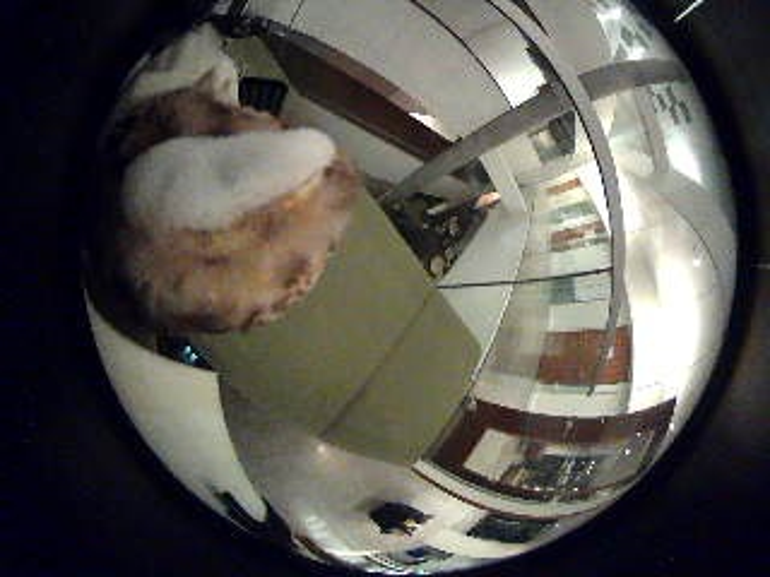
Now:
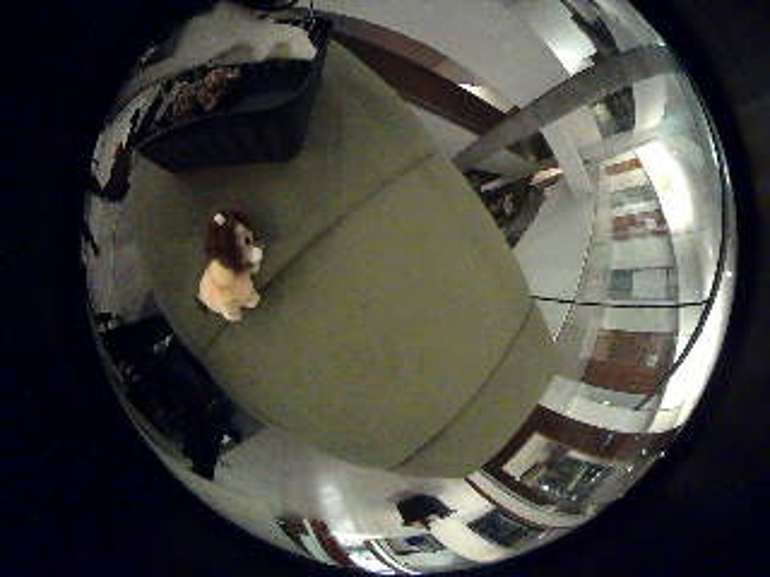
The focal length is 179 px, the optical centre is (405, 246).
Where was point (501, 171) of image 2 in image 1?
[446, 196]
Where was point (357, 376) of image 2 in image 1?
[284, 322]
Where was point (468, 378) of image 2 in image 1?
[374, 341]
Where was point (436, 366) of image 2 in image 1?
[344, 324]
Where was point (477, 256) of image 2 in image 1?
[375, 247]
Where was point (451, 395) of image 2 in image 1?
[361, 354]
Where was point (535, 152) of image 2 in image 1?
[478, 178]
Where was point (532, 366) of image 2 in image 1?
[445, 345]
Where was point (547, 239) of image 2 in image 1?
[485, 254]
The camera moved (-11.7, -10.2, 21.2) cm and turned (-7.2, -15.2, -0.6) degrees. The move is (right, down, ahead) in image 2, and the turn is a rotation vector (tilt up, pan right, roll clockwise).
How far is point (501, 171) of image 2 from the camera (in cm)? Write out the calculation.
Same point in image 1: (446, 196)
Lens distortion: too large to triangulate
Depth ≈ 581.3 cm
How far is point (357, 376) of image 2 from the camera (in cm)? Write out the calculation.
Same point in image 1: (284, 322)
Lens distortion: too large to triangulate
Depth ≈ 29.2 cm
